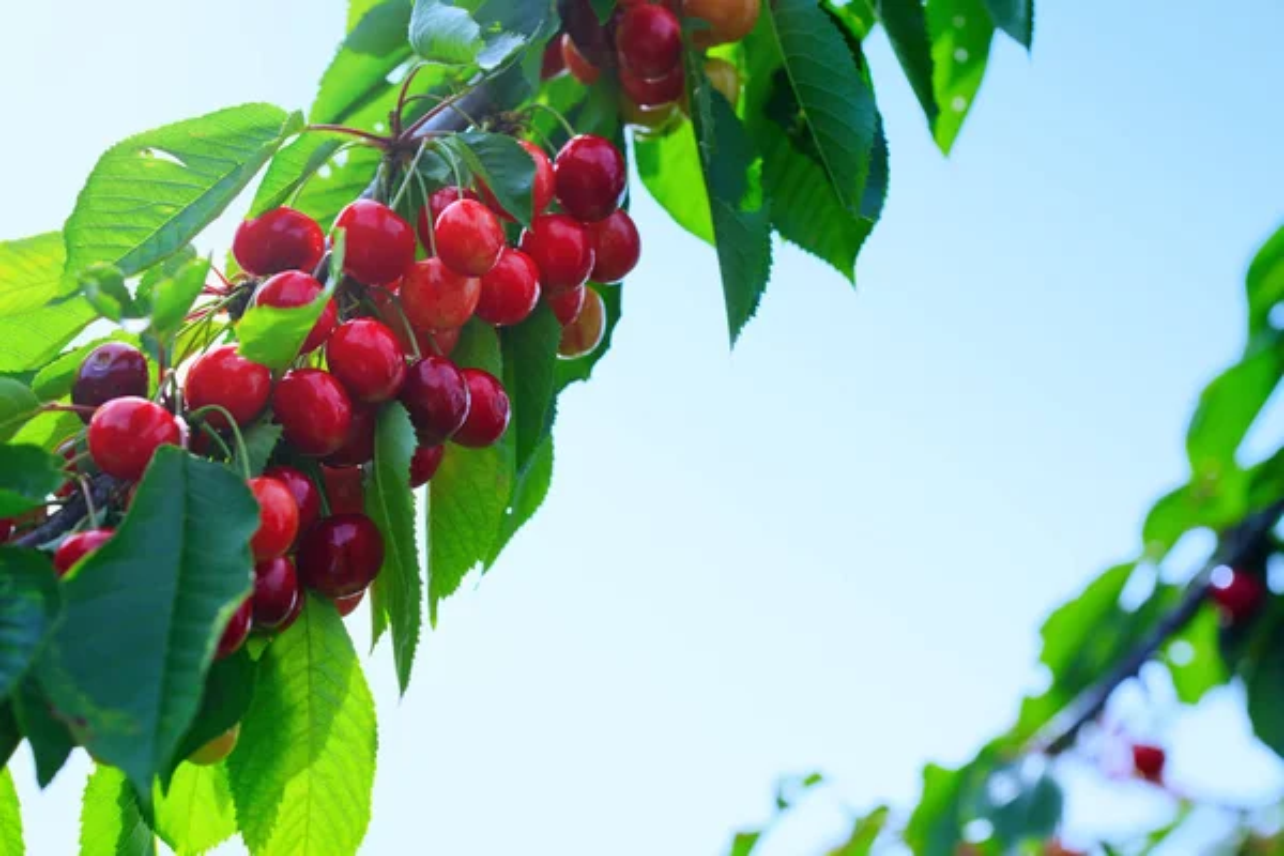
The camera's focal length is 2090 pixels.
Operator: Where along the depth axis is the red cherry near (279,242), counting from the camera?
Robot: The photo places the red cherry near (279,242) at a depth of 0.534m.
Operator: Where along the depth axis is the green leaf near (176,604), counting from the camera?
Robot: The photo places the green leaf near (176,604) at a depth of 0.408m.
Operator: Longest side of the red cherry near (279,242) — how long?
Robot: The longest side of the red cherry near (279,242) is approximately 0.024m.
